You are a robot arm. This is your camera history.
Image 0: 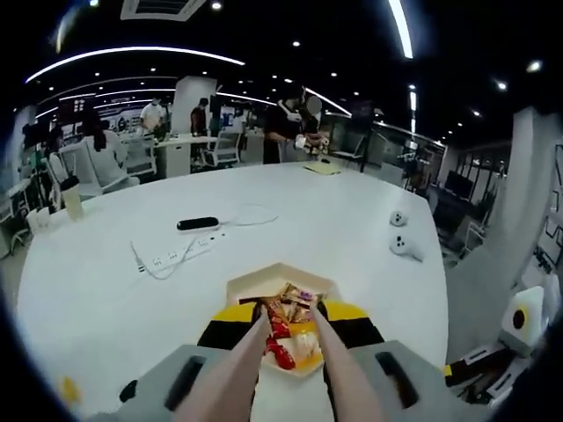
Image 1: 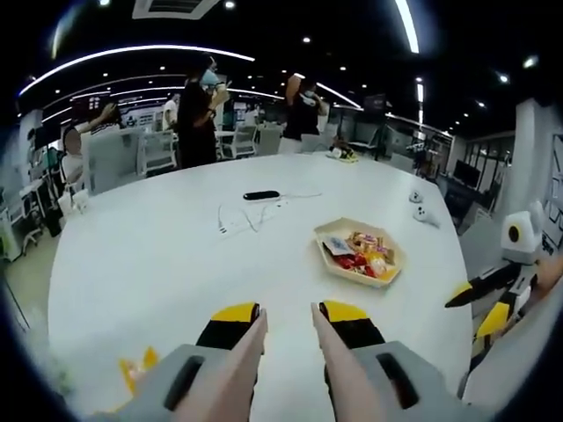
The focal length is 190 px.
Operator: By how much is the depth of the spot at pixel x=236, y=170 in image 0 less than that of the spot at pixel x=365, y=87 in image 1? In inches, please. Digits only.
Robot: 113.4
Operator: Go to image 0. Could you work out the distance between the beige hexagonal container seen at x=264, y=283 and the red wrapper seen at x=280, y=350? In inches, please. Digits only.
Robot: 5.5
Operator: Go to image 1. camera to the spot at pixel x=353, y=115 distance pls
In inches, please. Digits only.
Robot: 181.2
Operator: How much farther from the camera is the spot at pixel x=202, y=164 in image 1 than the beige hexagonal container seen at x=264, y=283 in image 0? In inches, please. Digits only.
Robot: 31.7
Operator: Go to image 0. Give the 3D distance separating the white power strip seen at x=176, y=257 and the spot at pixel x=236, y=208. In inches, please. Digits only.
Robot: 11.4
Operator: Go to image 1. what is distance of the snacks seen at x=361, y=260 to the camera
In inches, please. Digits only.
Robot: 13.2
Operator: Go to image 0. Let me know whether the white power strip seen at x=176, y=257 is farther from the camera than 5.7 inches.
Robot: yes
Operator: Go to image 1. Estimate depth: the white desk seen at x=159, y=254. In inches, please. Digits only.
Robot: 12.0
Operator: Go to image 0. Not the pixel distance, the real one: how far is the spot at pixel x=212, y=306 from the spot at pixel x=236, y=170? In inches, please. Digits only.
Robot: 35.3
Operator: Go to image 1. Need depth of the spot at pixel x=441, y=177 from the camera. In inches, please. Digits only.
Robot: 94.9
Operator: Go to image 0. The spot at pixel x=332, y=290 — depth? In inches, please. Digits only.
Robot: 12.3
